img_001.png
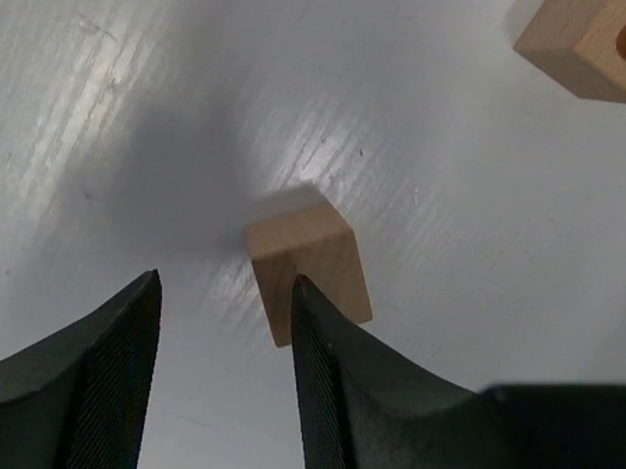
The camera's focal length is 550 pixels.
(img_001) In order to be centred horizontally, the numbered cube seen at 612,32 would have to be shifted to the left.
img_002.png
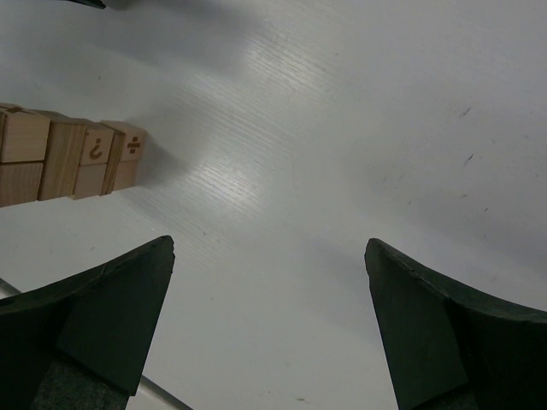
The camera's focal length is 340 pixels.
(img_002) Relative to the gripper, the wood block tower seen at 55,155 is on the left.
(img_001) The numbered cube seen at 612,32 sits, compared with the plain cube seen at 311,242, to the right in the photo.
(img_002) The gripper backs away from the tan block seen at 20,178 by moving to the right.
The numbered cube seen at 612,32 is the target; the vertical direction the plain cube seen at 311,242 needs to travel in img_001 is up.
